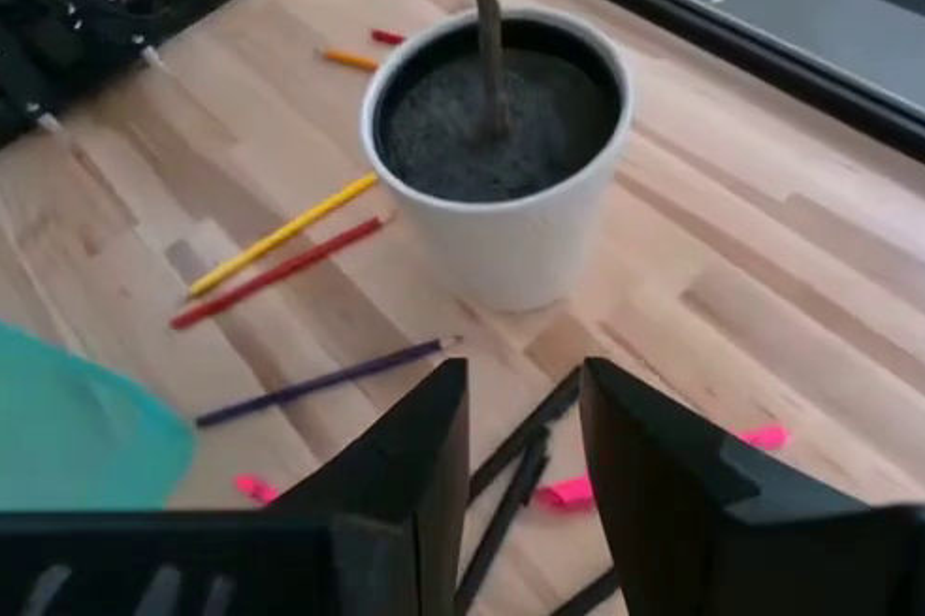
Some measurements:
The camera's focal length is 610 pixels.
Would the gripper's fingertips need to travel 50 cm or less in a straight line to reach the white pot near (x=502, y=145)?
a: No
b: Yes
b
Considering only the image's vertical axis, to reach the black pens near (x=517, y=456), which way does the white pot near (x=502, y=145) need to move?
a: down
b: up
a
